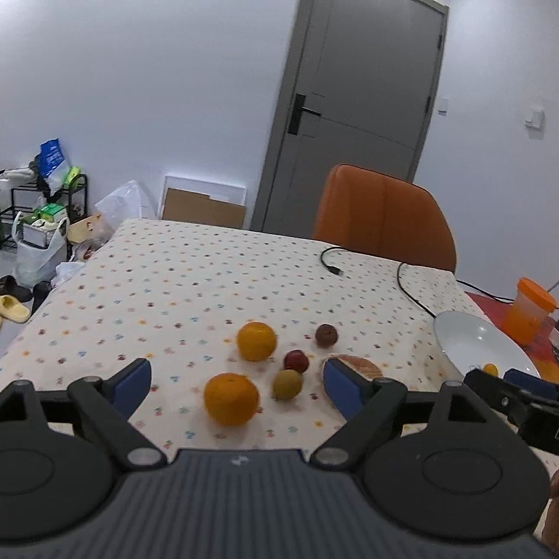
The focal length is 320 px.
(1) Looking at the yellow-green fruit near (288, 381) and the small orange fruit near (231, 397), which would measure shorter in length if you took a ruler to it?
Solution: yellow-green fruit
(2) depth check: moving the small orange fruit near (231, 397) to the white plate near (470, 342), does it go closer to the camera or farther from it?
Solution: farther
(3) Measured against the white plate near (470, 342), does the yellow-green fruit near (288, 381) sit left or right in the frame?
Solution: left
